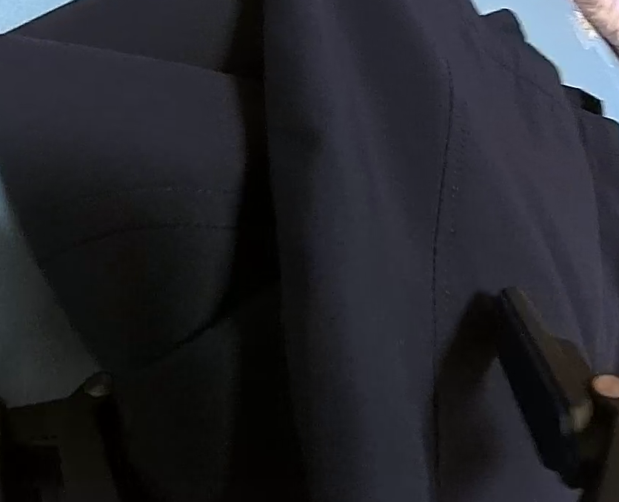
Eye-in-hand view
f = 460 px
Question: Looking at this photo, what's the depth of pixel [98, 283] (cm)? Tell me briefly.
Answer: It's roughly 9.2 centimetres from the lens.

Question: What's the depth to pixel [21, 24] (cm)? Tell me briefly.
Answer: Close to 9.2 centimetres.

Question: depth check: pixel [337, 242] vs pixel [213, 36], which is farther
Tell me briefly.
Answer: I think pixel [213, 36].

